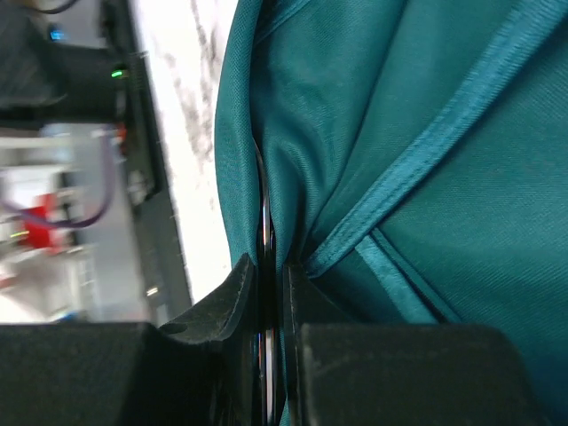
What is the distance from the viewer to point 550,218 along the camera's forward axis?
0.243ft

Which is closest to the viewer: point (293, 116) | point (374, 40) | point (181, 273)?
point (374, 40)

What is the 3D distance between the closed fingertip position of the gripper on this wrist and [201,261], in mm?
106

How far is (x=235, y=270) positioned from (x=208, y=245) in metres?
0.11

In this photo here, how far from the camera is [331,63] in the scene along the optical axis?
0.11m

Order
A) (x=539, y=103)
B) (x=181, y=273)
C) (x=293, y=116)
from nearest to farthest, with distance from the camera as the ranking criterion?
(x=539, y=103) → (x=293, y=116) → (x=181, y=273)

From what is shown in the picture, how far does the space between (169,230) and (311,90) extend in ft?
0.66

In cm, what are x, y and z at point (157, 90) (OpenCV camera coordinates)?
(-9.8, -9.4, 26.3)

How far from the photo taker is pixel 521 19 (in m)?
0.07

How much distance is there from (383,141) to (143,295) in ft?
1.12

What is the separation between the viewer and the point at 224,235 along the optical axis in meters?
0.21

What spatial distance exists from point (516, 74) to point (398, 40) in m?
0.03

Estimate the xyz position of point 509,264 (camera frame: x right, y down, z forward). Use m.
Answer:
(0.052, 0.012, 0.081)

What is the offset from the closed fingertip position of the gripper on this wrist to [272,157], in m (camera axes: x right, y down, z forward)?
(0.001, -0.040, -0.027)

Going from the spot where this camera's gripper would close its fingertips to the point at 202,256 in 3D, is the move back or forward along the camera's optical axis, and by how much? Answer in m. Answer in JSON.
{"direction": "forward", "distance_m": 0.089}

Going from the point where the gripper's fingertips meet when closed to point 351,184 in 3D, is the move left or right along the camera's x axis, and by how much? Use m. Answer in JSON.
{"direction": "right", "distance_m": 0.027}

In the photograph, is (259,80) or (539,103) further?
(259,80)

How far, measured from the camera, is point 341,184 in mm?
117

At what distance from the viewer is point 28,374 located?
0.103 feet

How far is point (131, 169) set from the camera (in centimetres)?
32.6

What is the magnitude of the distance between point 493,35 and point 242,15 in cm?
8.7

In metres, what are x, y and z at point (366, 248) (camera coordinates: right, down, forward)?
(0.025, 0.011, 0.110)

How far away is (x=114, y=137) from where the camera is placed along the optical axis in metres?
0.35

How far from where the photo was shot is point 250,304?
0.346ft

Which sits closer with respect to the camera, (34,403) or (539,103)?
(34,403)

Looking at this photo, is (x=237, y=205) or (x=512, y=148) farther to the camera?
(x=237, y=205)

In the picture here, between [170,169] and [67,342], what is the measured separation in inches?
9.56
